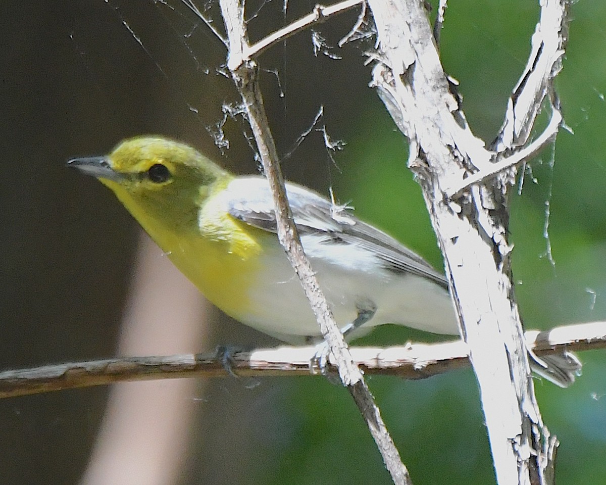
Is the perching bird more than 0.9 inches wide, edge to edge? yep
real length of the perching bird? about 5 inches
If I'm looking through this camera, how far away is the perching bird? about 10 inches
